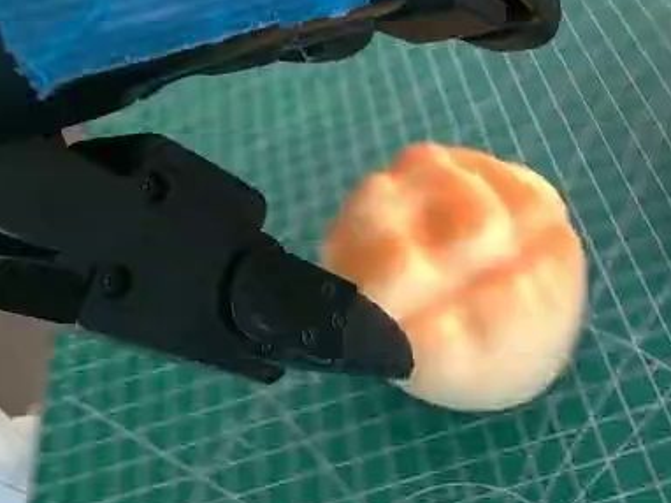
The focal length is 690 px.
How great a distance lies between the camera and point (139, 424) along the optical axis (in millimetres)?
234

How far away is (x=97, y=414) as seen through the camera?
0.793 ft

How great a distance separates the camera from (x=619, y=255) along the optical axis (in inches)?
8.12

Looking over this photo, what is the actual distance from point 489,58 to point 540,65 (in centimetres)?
2.2

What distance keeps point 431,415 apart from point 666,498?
0.215 ft

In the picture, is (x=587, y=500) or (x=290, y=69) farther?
(x=290, y=69)

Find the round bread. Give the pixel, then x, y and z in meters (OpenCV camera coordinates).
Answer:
[459, 271], at (0.031, 0.005, 0.169)

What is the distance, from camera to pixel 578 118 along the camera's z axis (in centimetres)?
23.9

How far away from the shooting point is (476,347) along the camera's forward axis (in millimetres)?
164

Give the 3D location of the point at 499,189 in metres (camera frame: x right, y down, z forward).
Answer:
(0.044, -0.017, 0.181)

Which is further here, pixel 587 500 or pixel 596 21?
pixel 596 21

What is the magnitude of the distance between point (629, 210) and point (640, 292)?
0.03 meters

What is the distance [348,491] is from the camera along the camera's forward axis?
0.651 ft

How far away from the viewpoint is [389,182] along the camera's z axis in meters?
0.19

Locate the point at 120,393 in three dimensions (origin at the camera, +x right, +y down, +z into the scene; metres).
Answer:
(-0.070, 0.046, 0.243)

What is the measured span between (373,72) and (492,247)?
14.0cm

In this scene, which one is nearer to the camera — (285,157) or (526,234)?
(526,234)

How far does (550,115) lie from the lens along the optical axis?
244 mm
